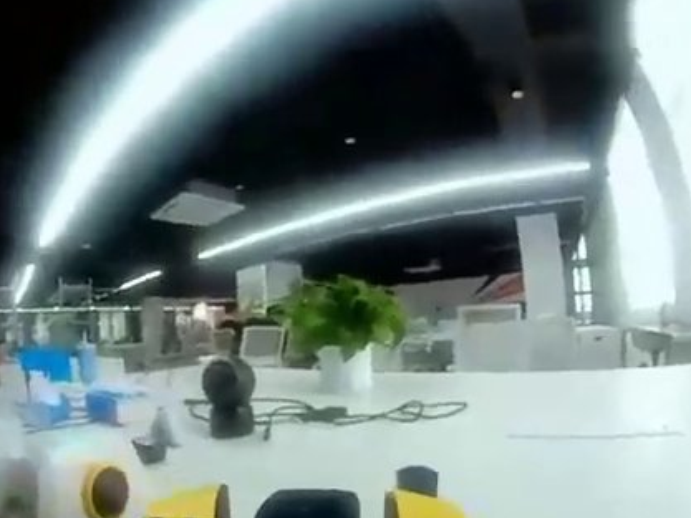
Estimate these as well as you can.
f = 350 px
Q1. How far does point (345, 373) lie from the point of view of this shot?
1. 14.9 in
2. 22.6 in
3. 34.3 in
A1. 3.

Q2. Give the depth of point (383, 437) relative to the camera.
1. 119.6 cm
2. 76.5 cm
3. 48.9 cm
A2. 3.

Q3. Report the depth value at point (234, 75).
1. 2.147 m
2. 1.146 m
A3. 1.

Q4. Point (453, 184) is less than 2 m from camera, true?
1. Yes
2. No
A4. 2.

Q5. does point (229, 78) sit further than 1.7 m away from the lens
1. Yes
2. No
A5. 1.

